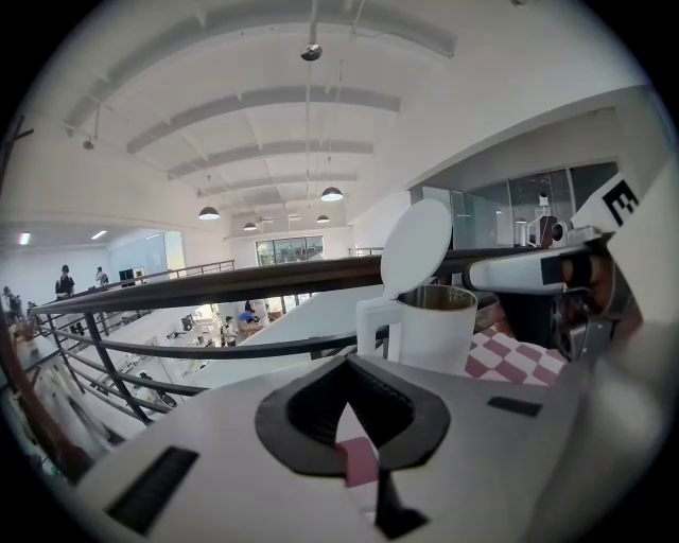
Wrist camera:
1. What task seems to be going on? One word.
Unclear
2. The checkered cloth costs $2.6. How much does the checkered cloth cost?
The checkered cloth costs $2.6.
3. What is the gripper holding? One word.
Nothing
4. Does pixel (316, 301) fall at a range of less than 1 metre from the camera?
No
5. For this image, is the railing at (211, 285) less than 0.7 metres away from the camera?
Yes
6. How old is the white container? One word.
Unknown
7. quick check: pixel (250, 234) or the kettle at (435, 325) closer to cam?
kettle at (435, 325)
